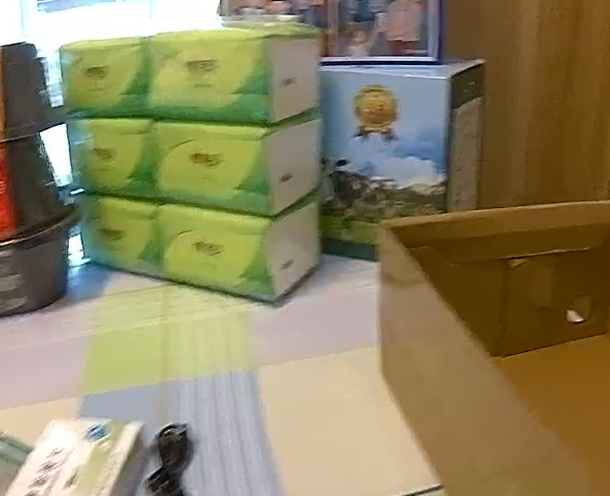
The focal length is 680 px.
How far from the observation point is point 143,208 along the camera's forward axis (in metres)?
0.672

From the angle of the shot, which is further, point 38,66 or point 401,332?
point 38,66

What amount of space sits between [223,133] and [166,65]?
0.086 m

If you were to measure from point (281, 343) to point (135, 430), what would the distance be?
0.172 m

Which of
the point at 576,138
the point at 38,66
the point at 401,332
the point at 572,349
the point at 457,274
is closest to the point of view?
the point at 401,332

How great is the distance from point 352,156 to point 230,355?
24.0 centimetres

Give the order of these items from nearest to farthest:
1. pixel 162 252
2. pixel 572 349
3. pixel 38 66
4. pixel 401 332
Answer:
1. pixel 401 332
2. pixel 572 349
3. pixel 38 66
4. pixel 162 252

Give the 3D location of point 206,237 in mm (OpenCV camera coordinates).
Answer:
(-94, -11, 644)

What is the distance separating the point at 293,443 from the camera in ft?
1.498

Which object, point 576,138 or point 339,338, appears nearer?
point 339,338

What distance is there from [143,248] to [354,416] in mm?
319

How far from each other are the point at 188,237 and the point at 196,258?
0.022 metres

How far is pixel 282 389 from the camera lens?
0.516m

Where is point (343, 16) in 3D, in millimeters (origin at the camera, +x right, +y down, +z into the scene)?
(33, -233, 654)

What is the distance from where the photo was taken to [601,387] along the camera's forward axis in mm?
489

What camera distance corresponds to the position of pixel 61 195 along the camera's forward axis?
65.3 cm

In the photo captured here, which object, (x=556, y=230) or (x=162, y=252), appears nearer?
(x=556, y=230)

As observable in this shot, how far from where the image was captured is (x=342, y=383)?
1.710 ft

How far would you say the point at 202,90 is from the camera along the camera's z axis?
590 millimetres

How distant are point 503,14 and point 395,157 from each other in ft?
0.926

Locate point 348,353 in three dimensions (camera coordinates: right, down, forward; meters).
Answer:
(0.036, 0.087, 0.558)

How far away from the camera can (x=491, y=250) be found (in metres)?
0.494

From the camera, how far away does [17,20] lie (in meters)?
1.549
